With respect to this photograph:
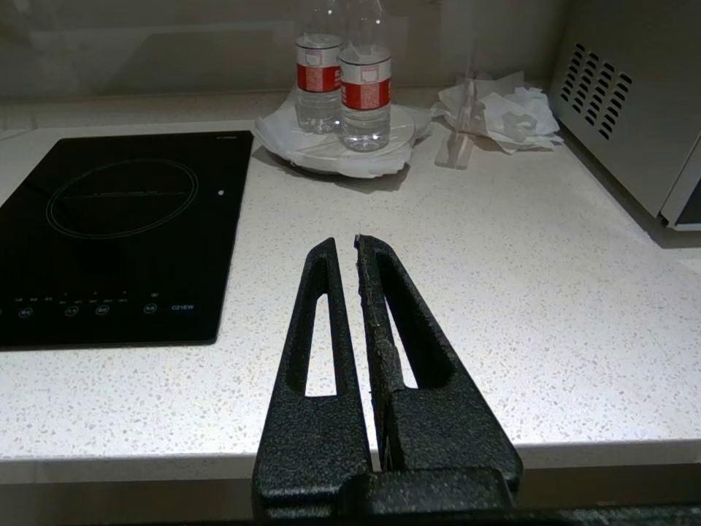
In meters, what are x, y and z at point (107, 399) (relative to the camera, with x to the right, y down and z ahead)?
(-0.201, 0.113, 0.373)

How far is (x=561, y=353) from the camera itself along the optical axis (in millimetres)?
424

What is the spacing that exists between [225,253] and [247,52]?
0.392 metres

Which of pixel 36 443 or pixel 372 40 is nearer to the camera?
pixel 36 443

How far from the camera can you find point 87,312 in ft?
1.432

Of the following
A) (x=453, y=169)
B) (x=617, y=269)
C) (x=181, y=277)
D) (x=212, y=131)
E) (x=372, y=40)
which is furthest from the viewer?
(x=212, y=131)

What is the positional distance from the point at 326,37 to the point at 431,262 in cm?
33.0

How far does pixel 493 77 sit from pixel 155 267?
625 mm

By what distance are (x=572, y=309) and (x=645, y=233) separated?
6.89 inches

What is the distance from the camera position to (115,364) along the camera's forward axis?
15.68 inches

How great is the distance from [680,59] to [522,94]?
24.7 centimetres

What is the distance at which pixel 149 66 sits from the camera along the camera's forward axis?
28.67 inches

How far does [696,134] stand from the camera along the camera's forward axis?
490mm

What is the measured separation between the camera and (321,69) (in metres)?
0.621

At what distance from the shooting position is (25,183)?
617 millimetres

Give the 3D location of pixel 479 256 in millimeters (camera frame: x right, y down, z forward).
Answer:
(138, -7, 521)

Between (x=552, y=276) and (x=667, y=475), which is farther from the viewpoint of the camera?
(x=552, y=276)

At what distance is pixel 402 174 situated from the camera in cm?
65.0

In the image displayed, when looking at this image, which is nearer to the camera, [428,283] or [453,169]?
[428,283]

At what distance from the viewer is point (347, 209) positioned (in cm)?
58.4

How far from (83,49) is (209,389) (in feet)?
2.028

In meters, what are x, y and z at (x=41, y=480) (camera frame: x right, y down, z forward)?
(-0.243, 0.171, 0.348)

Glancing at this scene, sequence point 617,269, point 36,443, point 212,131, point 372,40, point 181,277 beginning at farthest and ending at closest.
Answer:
point 212,131, point 372,40, point 617,269, point 181,277, point 36,443
